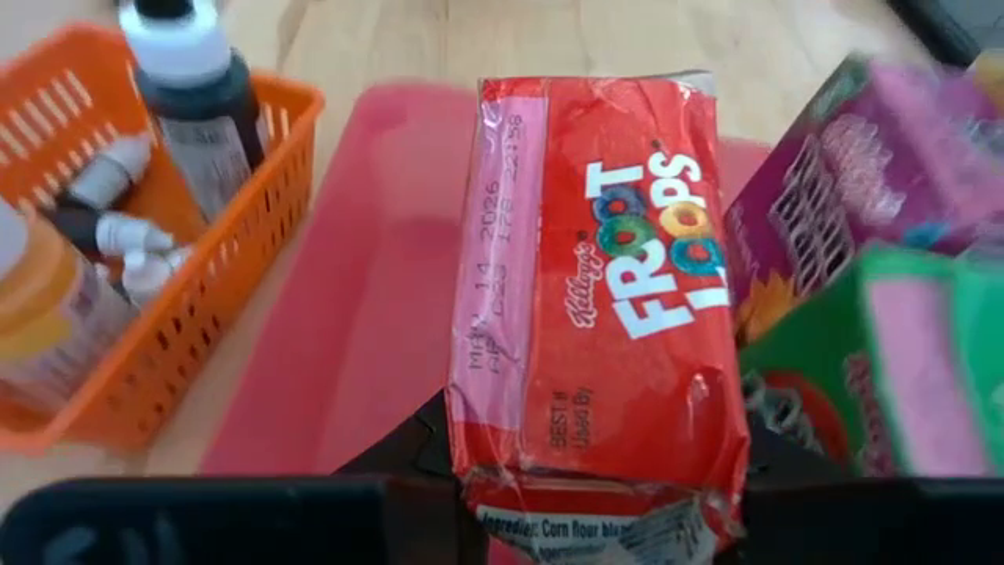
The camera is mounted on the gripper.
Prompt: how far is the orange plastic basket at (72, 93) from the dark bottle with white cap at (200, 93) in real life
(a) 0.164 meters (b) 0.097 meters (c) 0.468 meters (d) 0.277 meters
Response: (b) 0.097 meters

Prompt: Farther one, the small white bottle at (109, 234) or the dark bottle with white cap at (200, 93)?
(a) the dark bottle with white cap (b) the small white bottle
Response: (b) the small white bottle

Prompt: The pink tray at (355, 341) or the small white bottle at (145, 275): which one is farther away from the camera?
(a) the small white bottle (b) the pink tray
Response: (b) the pink tray

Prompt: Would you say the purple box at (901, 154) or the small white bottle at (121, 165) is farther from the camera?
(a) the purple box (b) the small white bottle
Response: (b) the small white bottle

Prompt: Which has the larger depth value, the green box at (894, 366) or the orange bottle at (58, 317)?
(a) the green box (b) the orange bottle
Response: (b) the orange bottle

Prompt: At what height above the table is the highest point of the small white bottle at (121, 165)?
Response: 0.021 meters.

